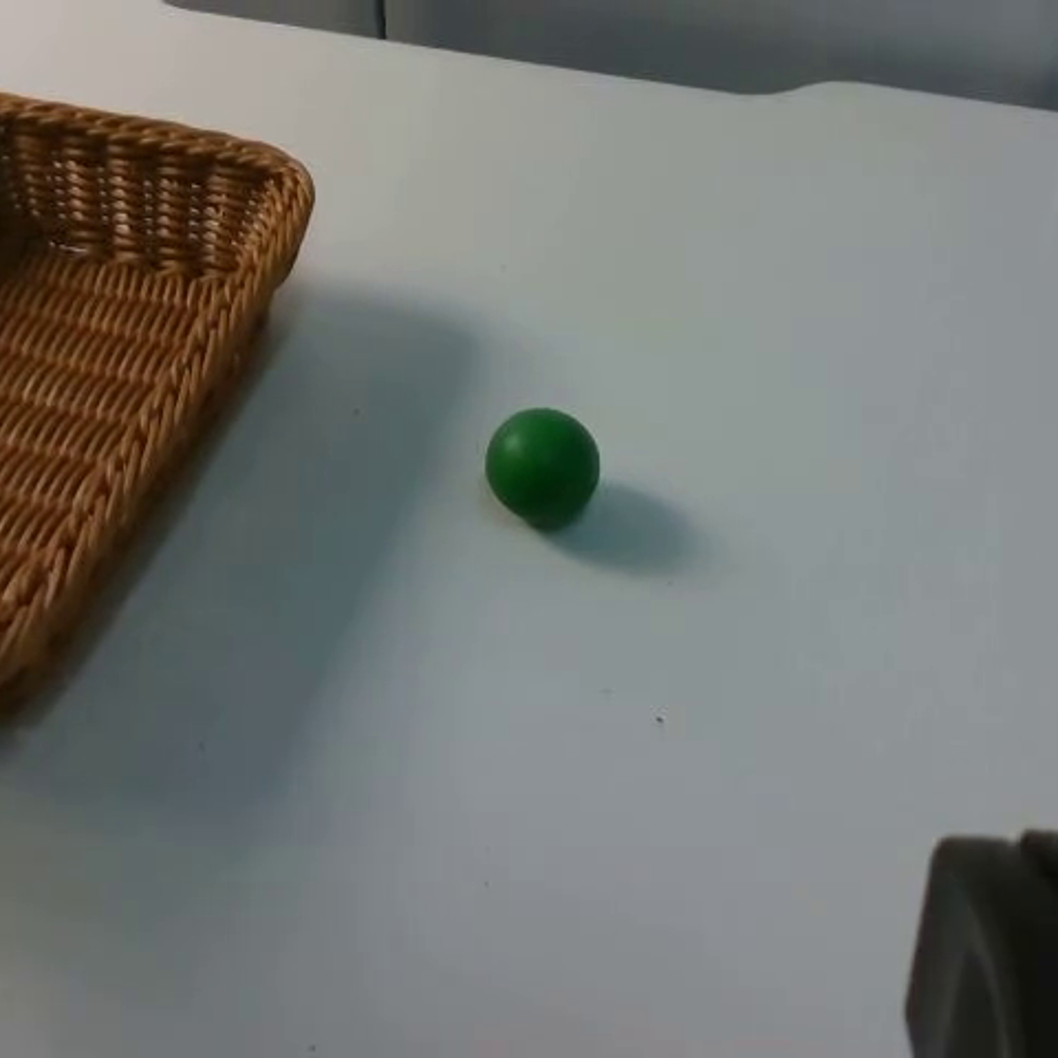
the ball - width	43 millimeters
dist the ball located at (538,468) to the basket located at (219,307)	140 millimeters
